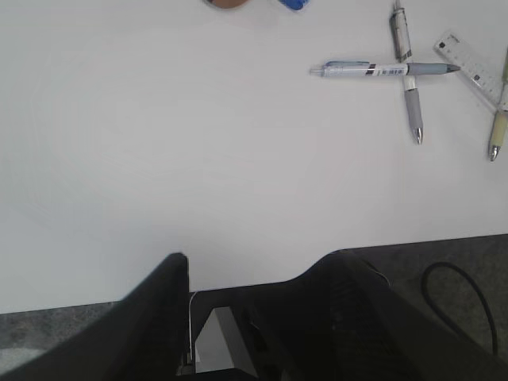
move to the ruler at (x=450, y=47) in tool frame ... Right by 20.1 centimetres / up by 5.2 centimetres / forward by 33.7 centimetres
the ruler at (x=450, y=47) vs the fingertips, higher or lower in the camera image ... Higher
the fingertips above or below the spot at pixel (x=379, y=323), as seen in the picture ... Above
